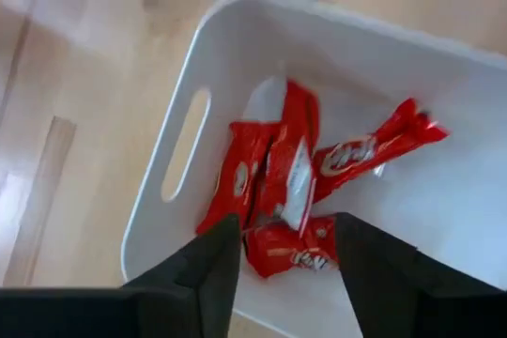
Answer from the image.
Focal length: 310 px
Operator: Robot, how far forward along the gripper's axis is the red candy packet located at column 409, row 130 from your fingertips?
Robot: To be level with the red candy packet located at column 409, row 130, the gripper must still advance 0.058 m.
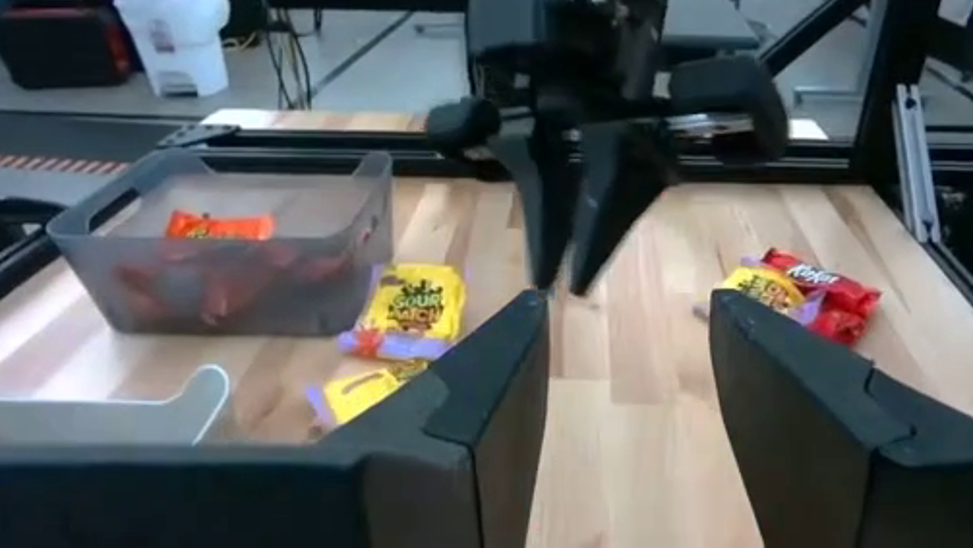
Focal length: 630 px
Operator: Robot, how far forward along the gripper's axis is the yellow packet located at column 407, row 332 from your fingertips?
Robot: To be level with the yellow packet located at column 407, row 332, the gripper must still advance 0.265 m.
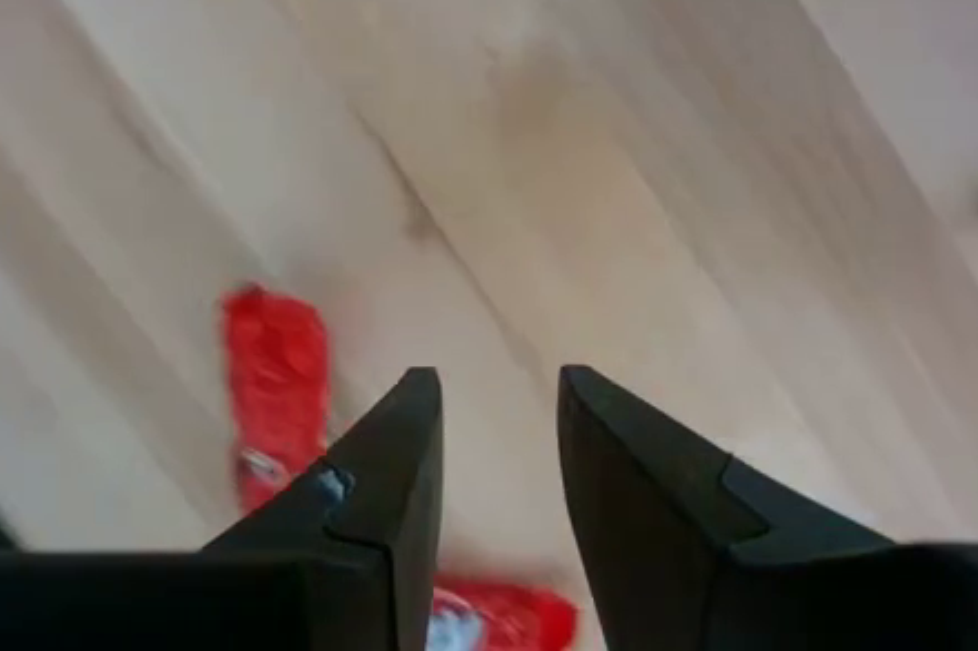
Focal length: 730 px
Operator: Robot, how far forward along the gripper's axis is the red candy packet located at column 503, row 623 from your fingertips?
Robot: To be level with the red candy packet located at column 503, row 623, the gripper must still advance 0.047 m.
